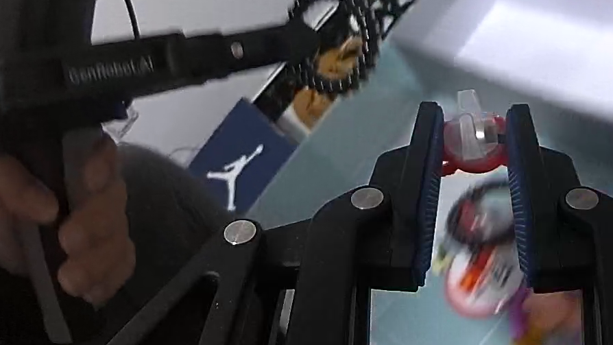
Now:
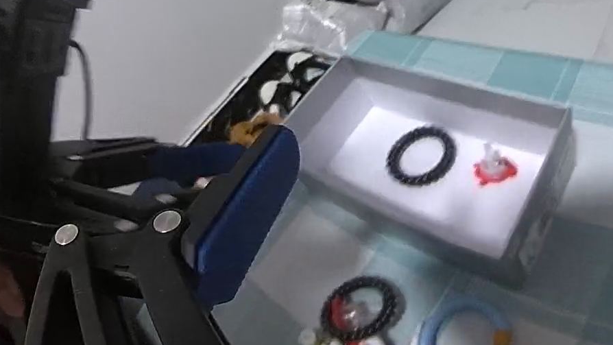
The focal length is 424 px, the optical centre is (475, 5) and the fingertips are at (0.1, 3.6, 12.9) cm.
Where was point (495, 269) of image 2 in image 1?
out of view
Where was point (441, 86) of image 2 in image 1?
out of view
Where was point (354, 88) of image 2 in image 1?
out of view
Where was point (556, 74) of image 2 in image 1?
out of view
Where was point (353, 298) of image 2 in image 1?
[484, 201]
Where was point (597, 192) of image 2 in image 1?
out of view
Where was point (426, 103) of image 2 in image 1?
out of view
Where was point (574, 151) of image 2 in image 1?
out of view
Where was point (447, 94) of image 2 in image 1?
out of view
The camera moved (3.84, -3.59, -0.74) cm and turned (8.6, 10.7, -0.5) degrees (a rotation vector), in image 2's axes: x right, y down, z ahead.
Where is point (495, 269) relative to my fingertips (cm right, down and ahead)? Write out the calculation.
In image 1: out of view, so can't triangulate
Depth: about 18.1 cm
Right of the camera: about 1.0 cm
Down from the camera: about 13.1 cm
From the fingertips = (right, down, depth) - fingertips = (1.0, 13.1, 18.1) - (0.1, 3.6, 12.9) = (0.9, 9.5, 5.2) cm
Would the fingertips close on that exact spot? no
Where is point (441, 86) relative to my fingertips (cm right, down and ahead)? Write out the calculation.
In image 1: out of view, so can't triangulate
Depth: about 27.4 cm
Right of the camera = (x - centre x) * depth / focal length = (441 - 475) * 27.4 / 424 = -2.2 cm
Down from the camera = (y - centre y) * depth / focal length = (86 - 5) * 27.4 / 424 = 5.2 cm
From the fingertips = (right, down, depth) - fingertips = (-2.2, 5.2, 27.4) - (0.1, 3.6, 12.9) = (-2.3, 1.6, 14.5) cm
Would the fingertips close on that exact spot? no
